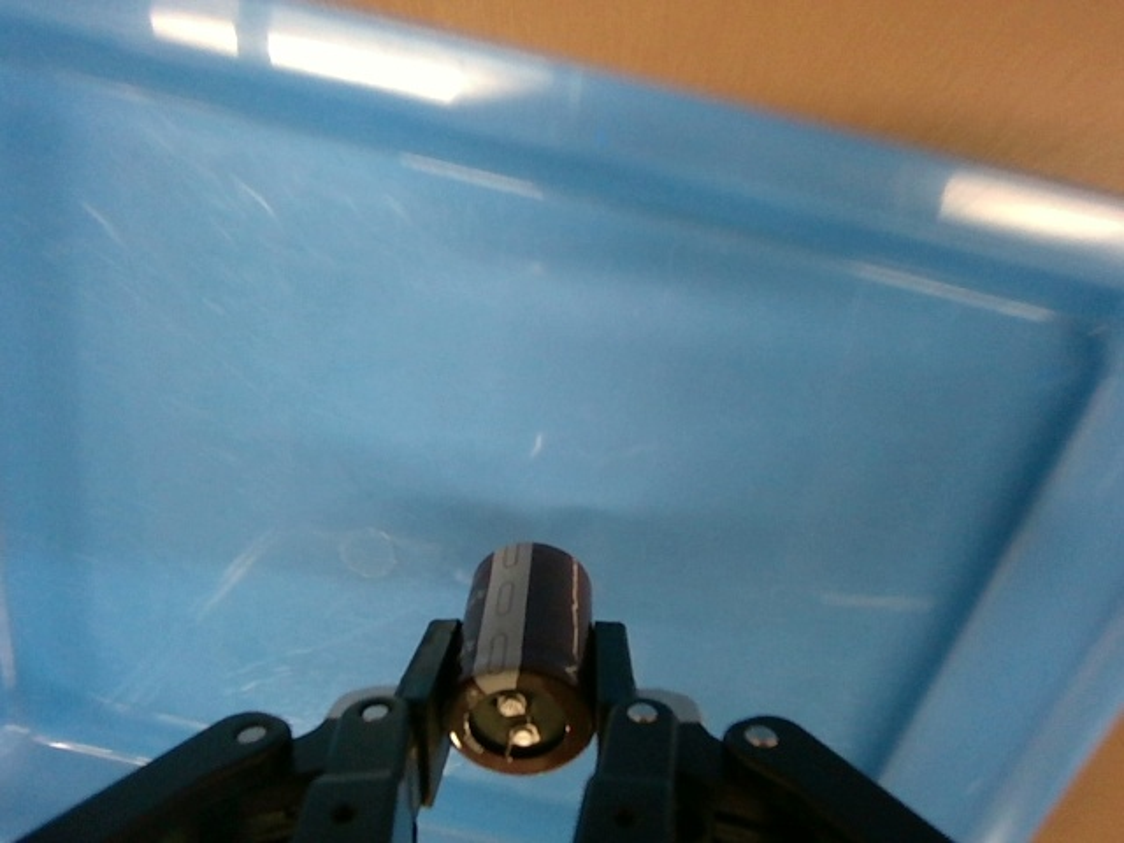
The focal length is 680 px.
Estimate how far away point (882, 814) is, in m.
0.09
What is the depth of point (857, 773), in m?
0.10
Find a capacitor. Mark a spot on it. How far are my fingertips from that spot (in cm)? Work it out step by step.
Where the fingertips would meet: at (524, 686), depth ~ 16.4 cm
Capacitor: at (520, 712), depth ~ 13.1 cm
Ahead = object depth - fingertip depth = 13.1 - 16.4 = -3.3 cm
Right of the fingertips ~ 0.1 cm
Down from the fingertips ~ -0.8 cm
Total distance = sqrt(ahead**2 + right**2 + down**2) = sqrt((-3.3)**2 + 0.1**2 + (-0.8)**2) = 3.4 cm
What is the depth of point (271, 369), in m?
0.18
